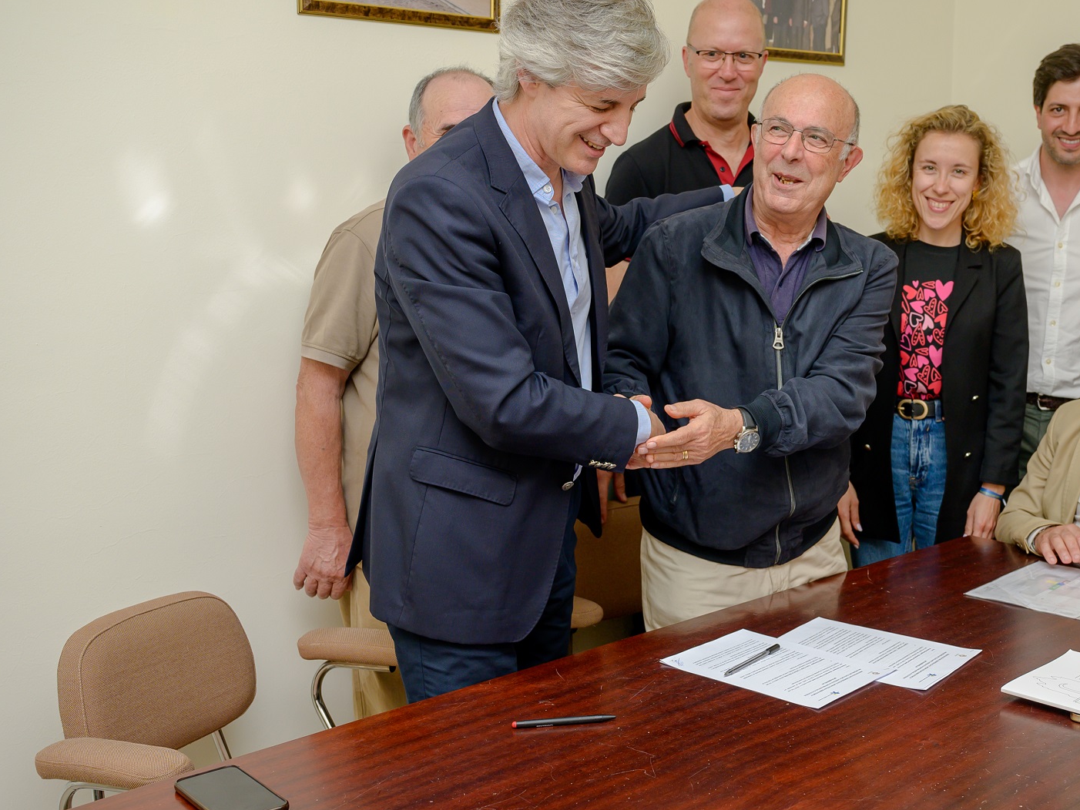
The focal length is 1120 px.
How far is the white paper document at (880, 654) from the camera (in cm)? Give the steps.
Edge pixels: (782, 636), (954, 671)
Actual size ≈ 31.2 cm
Size in pixels = √((954 − 782)² + (671 − 636)²) = 176 px
Distance from the camera = focal length × actual size / size in pixels = 1120 × 31.2 / 176 = 198.5 cm
